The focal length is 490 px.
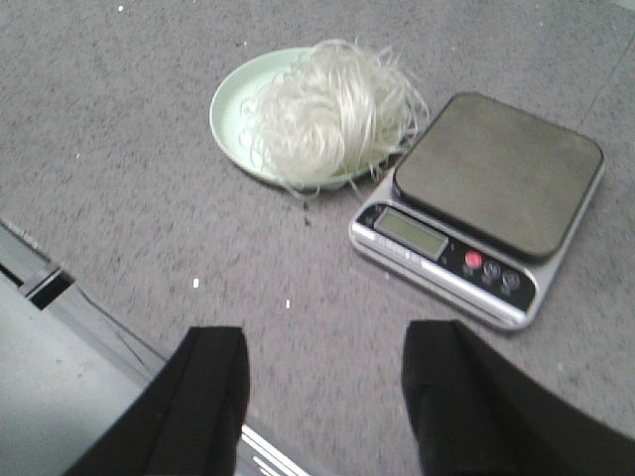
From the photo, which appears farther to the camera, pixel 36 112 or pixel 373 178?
pixel 36 112

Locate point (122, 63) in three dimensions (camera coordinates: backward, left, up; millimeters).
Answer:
(-527, 205, 174)

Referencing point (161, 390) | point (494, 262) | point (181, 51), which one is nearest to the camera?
point (161, 390)

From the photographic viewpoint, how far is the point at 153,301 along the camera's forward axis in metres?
0.367

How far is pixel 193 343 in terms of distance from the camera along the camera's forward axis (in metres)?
0.100

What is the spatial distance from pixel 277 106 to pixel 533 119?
0.731ft

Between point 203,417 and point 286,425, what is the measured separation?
0.845 ft

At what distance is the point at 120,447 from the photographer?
73 millimetres

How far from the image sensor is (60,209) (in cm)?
41.6

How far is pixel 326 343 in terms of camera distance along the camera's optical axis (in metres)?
0.350

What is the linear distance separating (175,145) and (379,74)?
0.199 meters

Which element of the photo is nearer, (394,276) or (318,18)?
(394,276)

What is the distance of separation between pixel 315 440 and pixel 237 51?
412 millimetres

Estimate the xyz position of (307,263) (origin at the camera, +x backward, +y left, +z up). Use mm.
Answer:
(-388, 6, -29)

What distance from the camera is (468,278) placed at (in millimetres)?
356

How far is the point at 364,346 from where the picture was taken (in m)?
0.349

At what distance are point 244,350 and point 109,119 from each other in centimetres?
43.5

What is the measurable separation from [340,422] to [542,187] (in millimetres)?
236

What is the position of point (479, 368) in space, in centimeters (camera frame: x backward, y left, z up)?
(-9.1, -3.1, -2.6)

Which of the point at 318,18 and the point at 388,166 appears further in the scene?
the point at 318,18

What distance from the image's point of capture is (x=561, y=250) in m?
0.369

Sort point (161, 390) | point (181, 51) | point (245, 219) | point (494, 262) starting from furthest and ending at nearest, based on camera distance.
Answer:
point (181, 51) → point (245, 219) → point (494, 262) → point (161, 390)

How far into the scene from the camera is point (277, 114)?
41.0cm
